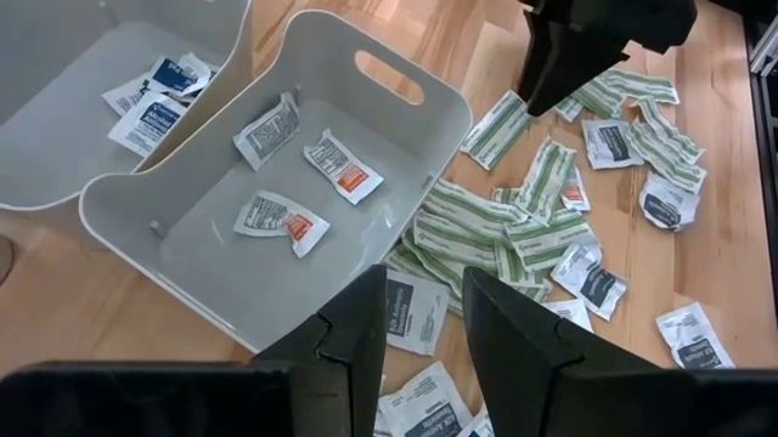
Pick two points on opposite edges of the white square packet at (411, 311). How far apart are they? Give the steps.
True size ~ 5.0 cm
Opposite edges: (402, 349), (420, 278)
Apparent size = sqrt((420 - 402)**2 + (349 - 278)**2) = 73 px
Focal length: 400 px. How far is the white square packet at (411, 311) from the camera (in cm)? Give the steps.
Depth = focal length * true size / apparent size = 400 * 5.0 / 73 = 27.4 cm
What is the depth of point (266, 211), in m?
0.275
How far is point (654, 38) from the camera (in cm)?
24.4
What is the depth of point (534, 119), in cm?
36.7
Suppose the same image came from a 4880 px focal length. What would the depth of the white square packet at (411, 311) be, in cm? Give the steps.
Depth = focal length * true size / apparent size = 4880 * 5.0 / 73 = 334.2 cm
